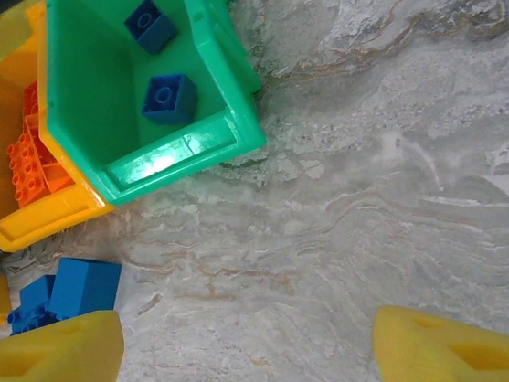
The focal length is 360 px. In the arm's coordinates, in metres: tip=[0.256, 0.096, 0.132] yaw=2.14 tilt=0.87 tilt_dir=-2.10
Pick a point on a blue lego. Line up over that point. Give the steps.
Blue lego: at (81, 286)
Spot straight below the gripper: (350, 311)
Offset right in the picture ~ -0.173 m
Offset up in the picture ~ 0.019 m
Picture right, in the arm's axes = (cos(yaw), sin(yaw)) = (cos(2.14), sin(2.14)) = (-0.539, 0.842)
Picture up, in the arm's axes = (-sin(yaw), cos(yaw)) = (-0.842, -0.539)
Move = offset right * picture right + offset up * picture up = -0.173 * (-0.539, 0.842) + 0.019 * (-0.842, -0.539) = (0.077, -0.156) m
Target = tip + move = (0.256, 0.096) + (0.077, -0.156) = (0.333, -0.060) m
Distance to move = sqrt(0.077**2 + (-0.156)**2) = 0.174 m
Lined up before the move (within 0.02 m)? 0.174 >= 0.02, so no
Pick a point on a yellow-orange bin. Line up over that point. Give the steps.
Yellow-orange bin: at (5, 231)
Spot straight below the gripper: (350, 311)
Offset right in the picture ~ -0.251 m
Offset up in the picture ~ 0.064 m
Picture right, in the arm's axes = (cos(yaw), sin(yaw)) = (cos(2.14), sin(2.14)) = (-0.539, 0.842)
Picture up, in the arm's axes = (-sin(yaw), cos(yaw)) = (-0.842, -0.539)
Move = offset right * picture right + offset up * picture up = -0.251 * (-0.539, 0.842) + 0.064 * (-0.842, -0.539) = (0.081, -0.246) m
Target = tip + move = (0.256, 0.096) + (0.081, -0.246) = (0.337, -0.150) m
Distance to move = sqrt(0.081**2 + (-0.246)**2) = 0.259 m
Lined up before the move (within 0.02 m)? 0.259 >= 0.02, so no
